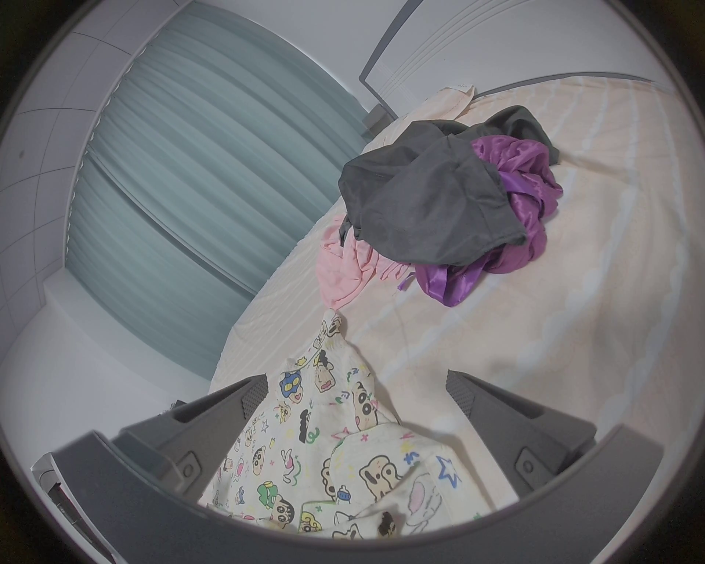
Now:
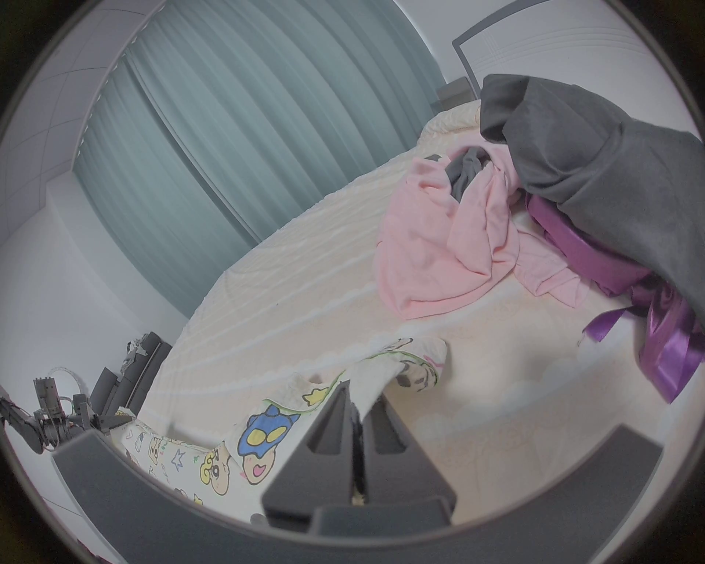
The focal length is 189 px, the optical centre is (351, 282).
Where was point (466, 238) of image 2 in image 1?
[347, 265]
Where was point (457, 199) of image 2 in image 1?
[343, 246]
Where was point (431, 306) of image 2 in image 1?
[342, 301]
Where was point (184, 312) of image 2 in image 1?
[202, 374]
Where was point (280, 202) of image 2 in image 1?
[263, 256]
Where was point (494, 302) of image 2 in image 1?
[366, 290]
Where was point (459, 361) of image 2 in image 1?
[351, 319]
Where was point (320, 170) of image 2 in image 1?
[288, 220]
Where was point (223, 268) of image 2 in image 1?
[229, 325]
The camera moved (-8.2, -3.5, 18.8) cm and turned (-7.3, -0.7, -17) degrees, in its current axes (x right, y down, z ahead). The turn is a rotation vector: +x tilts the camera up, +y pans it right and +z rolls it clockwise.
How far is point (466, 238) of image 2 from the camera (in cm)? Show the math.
Match in image 1: (347, 265)
Lens distortion: too large to triangulate
Depth by eye ≈ 13.9 cm
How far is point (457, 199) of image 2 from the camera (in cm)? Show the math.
Match in image 1: (343, 246)
Lens distortion: too large to triangulate
Depth by eye ≈ 15.1 cm
